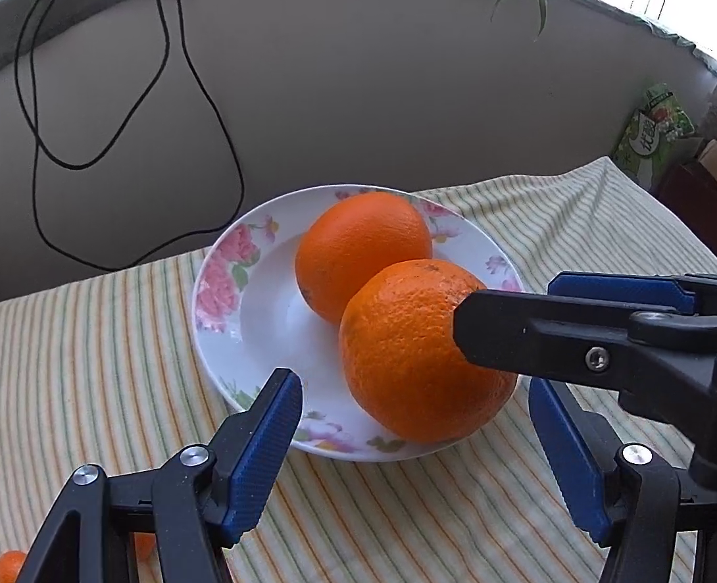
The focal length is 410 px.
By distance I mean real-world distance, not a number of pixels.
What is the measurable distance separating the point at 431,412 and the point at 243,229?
0.156 metres

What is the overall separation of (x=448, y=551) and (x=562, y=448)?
102mm

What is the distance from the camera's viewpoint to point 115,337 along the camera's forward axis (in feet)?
0.685

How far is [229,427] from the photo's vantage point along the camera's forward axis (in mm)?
95

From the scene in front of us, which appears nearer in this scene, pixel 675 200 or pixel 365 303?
pixel 365 303

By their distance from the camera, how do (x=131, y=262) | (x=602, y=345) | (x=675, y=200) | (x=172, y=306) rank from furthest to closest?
(x=675, y=200)
(x=131, y=262)
(x=172, y=306)
(x=602, y=345)

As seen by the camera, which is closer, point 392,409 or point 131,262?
point 392,409

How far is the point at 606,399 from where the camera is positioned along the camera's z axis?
0.663ft

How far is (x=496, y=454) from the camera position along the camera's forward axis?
18.4 cm

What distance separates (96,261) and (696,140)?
1.112 metres

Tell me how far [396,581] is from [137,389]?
0.158 m

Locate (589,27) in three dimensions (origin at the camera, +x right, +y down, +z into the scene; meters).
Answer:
(0.343, -0.409, 0.451)

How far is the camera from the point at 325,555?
0.491 feet

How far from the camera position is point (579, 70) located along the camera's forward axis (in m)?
0.512

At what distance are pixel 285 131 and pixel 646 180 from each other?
0.716m

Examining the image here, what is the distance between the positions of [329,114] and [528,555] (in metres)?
0.454

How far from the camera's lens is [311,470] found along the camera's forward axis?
17.6cm

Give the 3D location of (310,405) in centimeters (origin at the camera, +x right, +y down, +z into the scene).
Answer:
(-2.3, 5.2, 18.1)

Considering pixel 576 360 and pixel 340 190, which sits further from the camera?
pixel 340 190

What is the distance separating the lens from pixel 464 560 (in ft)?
0.481

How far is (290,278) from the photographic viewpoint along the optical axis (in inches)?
9.37

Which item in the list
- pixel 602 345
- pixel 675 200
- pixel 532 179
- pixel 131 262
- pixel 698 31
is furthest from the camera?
pixel 698 31

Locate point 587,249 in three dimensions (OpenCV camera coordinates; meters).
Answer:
(0.186, -0.034, 0.292)
